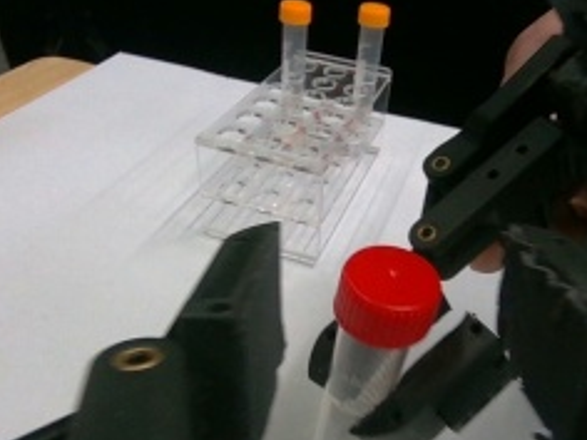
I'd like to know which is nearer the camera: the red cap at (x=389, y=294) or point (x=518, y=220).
The red cap at (x=389, y=294)
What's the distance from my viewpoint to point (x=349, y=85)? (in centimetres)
About 40.2 centimetres
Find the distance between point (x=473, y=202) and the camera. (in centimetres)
About 14.3 centimetres
